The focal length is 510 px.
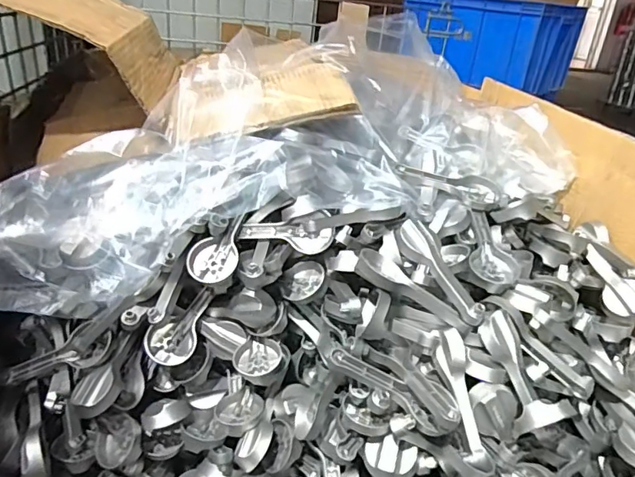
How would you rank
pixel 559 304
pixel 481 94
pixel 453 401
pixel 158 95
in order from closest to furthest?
pixel 453 401 → pixel 559 304 → pixel 158 95 → pixel 481 94

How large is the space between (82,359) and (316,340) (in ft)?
0.906

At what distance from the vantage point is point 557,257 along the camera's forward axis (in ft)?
2.109

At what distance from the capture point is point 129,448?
1.853ft

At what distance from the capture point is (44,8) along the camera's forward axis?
1.970 feet

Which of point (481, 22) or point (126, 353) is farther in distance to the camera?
point (481, 22)

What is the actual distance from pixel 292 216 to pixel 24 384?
1.263 feet

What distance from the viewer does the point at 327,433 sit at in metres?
0.582

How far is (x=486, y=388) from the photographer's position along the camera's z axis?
535mm

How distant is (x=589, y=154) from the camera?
2.571 ft

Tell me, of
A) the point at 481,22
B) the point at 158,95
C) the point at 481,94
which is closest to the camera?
the point at 158,95

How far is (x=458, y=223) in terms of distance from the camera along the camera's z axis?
2.127 ft

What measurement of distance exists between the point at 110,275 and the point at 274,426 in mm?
260

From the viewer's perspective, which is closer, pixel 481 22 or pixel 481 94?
pixel 481 94

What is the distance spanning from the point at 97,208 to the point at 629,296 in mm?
642

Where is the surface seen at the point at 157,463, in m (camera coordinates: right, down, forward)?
(-0.192, 0.270, 0.611)

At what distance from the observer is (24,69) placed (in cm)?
77.0

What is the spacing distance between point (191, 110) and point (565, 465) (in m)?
0.596

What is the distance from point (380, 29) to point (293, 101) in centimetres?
50.1

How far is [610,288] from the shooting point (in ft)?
2.095

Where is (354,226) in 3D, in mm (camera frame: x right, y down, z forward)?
(45, -15, 624)

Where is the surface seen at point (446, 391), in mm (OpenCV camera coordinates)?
(134, 159, 527)

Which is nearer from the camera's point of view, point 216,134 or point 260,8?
point 216,134
